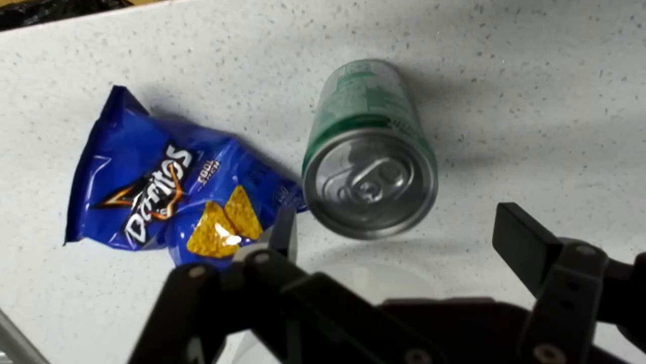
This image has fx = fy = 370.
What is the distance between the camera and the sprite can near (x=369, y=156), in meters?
~0.140 m.
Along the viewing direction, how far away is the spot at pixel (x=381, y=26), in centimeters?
~21.2 cm.
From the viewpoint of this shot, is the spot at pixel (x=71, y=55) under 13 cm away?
Nope.
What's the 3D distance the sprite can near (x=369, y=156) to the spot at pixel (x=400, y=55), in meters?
~0.106 m.
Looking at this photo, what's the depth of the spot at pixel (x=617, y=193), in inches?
~10.2 in.
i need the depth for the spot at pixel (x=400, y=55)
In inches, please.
~8.6 in.
